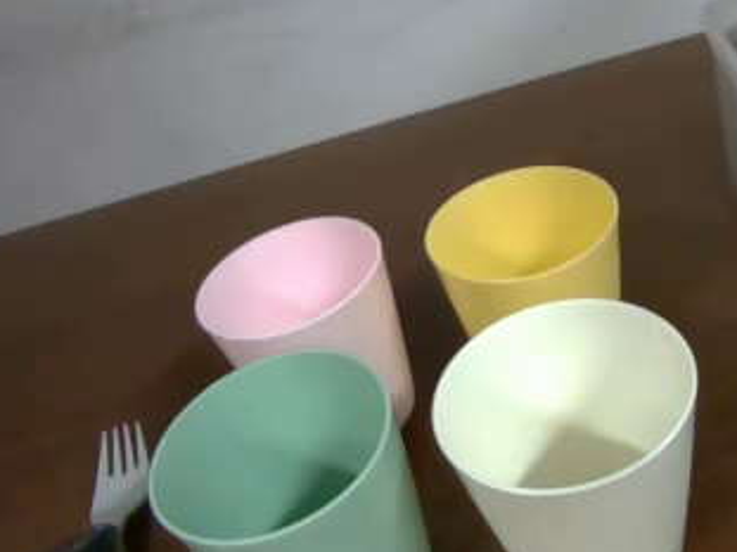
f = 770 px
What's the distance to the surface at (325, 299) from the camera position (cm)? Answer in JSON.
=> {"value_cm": 35.3}
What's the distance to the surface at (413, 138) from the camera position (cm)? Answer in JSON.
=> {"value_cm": 58.6}
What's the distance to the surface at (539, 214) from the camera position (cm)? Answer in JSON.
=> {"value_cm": 32.5}
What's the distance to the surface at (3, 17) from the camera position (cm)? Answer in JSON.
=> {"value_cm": 57.7}
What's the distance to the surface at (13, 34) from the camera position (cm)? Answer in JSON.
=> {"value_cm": 58.3}
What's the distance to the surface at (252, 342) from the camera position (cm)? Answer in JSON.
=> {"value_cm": 29.1}
